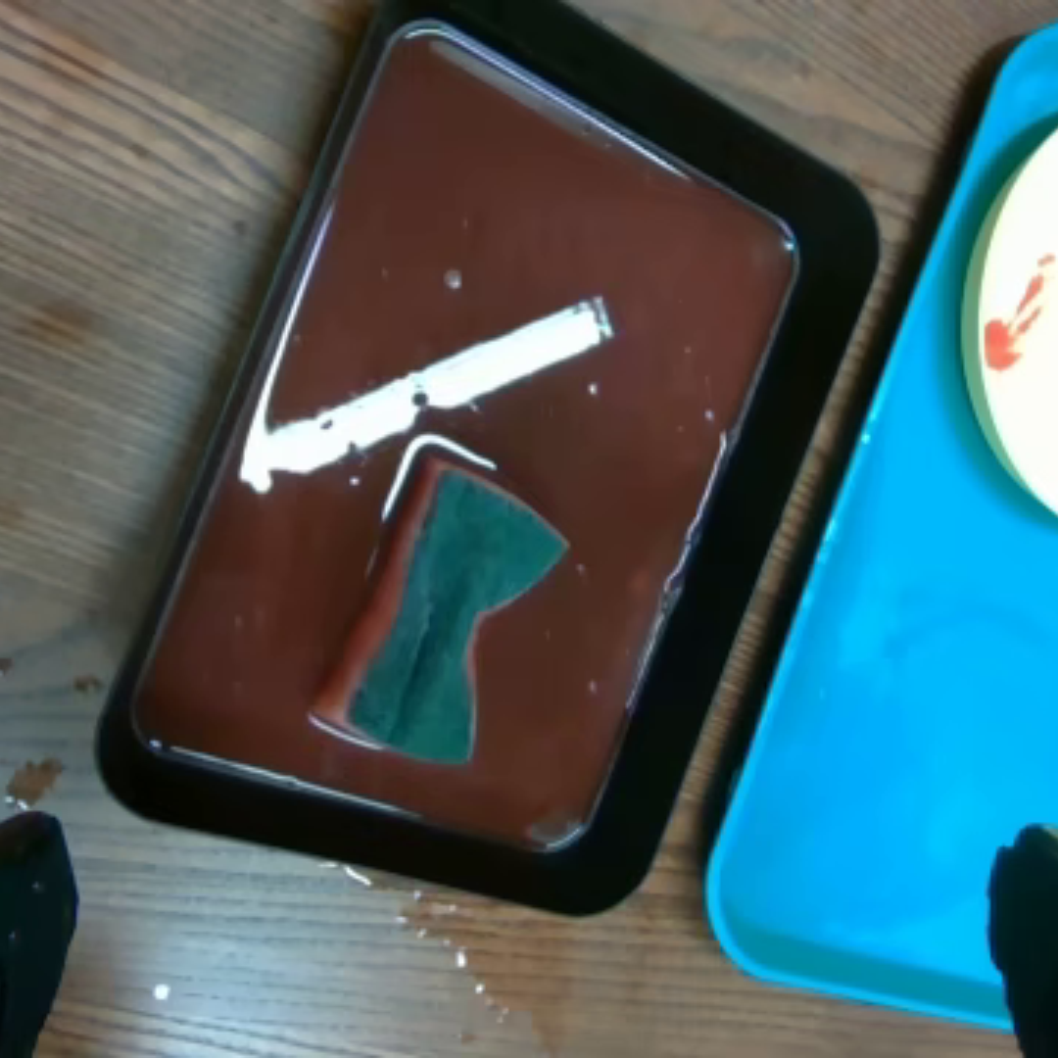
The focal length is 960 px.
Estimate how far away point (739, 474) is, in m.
0.362
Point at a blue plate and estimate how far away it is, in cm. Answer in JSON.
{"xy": [947, 736], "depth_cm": 42.1}
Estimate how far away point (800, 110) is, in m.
0.361
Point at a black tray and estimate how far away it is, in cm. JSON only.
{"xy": [574, 880], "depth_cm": 34.7}
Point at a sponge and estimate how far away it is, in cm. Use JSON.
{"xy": [477, 548], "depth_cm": 32.7}
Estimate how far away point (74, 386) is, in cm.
28.8
